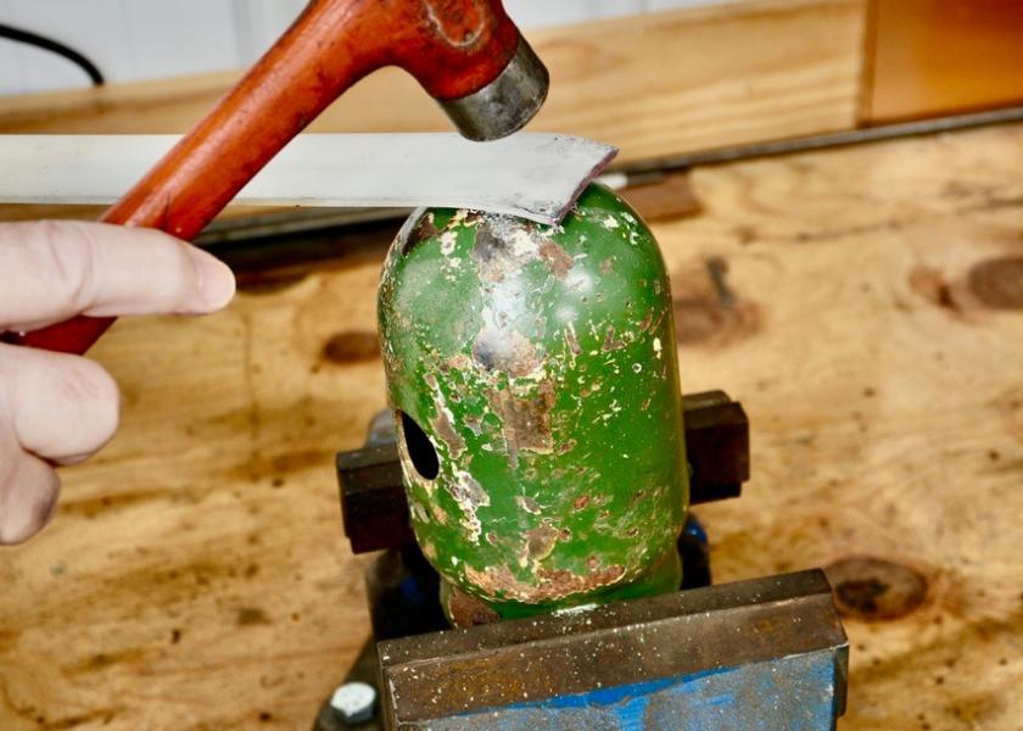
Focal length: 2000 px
Query: Depth estimate for the rusty green cylinder cap located at (536, 405), please. (Unit: metres)
Result: 0.539 m
Query: Range to the hammer head located at (502, 99), in metres?
Result: 0.535 m
Query: Which has the larger distance to the camera, the surface at (154, 476) or the surface at (54, 441)?
Result: the surface at (154, 476)
Query: Which of these two is further from the camera: the surface at (66, 184), the surface at (341, 581)?
Result: the surface at (341, 581)
Query: Any idea how far the rusty green cylinder cap located at (536, 405) is from the hammer head located at (502, 99), in metres?
Result: 0.083 m
